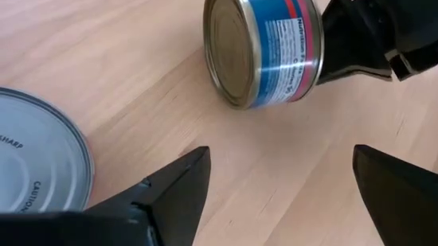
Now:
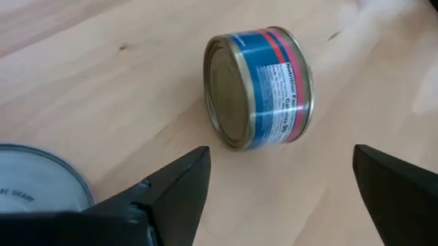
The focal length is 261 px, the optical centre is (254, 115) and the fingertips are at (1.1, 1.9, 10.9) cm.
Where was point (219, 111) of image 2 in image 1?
[219, 65]
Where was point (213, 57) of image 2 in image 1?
[216, 4]
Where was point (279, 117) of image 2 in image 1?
[284, 77]
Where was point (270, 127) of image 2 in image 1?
[274, 88]
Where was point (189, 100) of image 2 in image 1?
[188, 50]
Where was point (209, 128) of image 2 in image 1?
[208, 82]
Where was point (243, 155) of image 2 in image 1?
[244, 114]
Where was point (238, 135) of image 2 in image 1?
[240, 93]
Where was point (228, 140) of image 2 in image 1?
[228, 96]
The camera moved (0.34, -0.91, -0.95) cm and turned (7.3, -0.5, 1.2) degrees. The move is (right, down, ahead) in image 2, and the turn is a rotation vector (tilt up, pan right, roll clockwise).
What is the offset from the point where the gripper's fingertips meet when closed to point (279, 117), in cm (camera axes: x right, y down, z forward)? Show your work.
In image 1: (284, 77)
Lens distortion: small
Corrected for the turn = (284, 77) rotated by (-7.3, 0.5, -1.2) degrees = (286, 110)
Disparity in x = 286 - 279 = 7 px, too small to triangulate
Estimated depth ≈ 16.0 cm
Right of the camera = (x - centre x) · depth / focal length = (279 - 254) · 16.0 / 261 = 1.5 cm
Down from the camera = (y - centre y) · depth / focal length = (117 - 115) · 16.0 / 261 = 0.1 cm
From the fingertips = (right, down, depth) - fingertips = (1.5, 0.1, 16.0) - (1.1, 1.9, 10.9) = (0.4, -1.8, 5.1) cm
Is that point where the fingertips would close? no
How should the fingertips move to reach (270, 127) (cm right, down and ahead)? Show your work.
In image 1: (274, 88)
Lens distortion: small
Corrected for the turn = (274, 88) rotated by (-7.3, 0.5, -1.2) degrees = (276, 121)
Disparity in x = 276 - 270 = 6 px, too small to triangulate
Estimated depth ≈ 16.2 cm
Right of the camera = (x - centre x) · depth / focal length = (270 - 254) · 16.2 / 261 = 1.0 cm
Down from the camera = (y - centre y) · depth / focal length = (127 - 115) · 16.2 / 261 = 0.7 cm
From the fingertips = (right, down, depth) - fingertips = (1.0, 0.7, 16.2) - (1.1, 1.9, 10.9) = (-0.1, -1.2, 5.3) cm
Is that point where the fingertips would close? no
